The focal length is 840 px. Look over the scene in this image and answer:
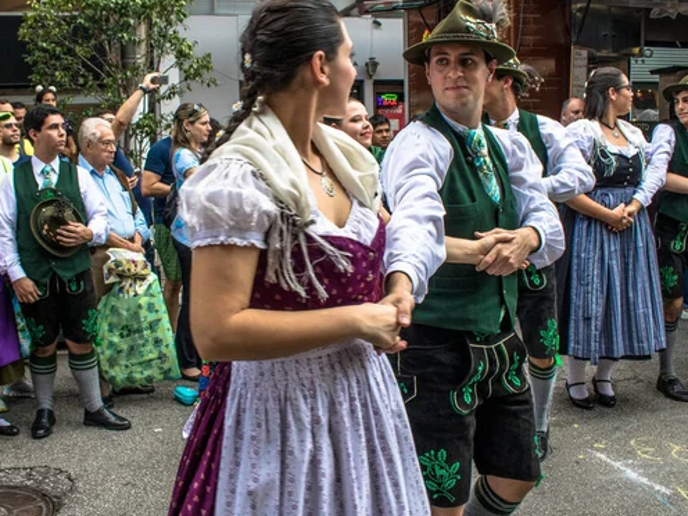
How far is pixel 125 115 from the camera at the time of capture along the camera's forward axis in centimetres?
634

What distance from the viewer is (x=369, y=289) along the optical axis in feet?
6.54

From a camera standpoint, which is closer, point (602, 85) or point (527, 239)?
point (527, 239)

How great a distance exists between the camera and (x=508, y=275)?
2776 millimetres

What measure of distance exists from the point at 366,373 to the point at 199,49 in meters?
17.4

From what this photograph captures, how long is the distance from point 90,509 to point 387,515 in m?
2.52

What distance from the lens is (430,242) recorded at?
2.25 m

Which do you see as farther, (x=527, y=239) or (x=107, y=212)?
(x=107, y=212)

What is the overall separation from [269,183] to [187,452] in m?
0.69

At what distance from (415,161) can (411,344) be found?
0.60 metres

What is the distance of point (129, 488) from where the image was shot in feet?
13.8

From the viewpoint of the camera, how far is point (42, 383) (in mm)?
5159

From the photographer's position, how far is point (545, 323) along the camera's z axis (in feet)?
13.7

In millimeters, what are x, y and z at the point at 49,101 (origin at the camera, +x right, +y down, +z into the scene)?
(-2674, -1416, 7559)

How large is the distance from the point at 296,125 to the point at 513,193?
1195 mm

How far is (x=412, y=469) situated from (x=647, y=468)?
2832 mm

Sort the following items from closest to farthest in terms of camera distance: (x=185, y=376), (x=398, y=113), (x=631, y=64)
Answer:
(x=185, y=376) < (x=631, y=64) < (x=398, y=113)

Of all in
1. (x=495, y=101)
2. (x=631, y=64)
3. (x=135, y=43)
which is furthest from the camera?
(x=135, y=43)

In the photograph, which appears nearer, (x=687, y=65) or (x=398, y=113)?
(x=687, y=65)

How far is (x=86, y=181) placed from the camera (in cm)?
518

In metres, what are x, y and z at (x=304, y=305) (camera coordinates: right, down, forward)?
(-0.09, 0.11, 1.86)

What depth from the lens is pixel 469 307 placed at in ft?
8.86

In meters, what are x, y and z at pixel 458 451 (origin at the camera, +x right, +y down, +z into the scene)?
(0.36, 0.62, 2.67)
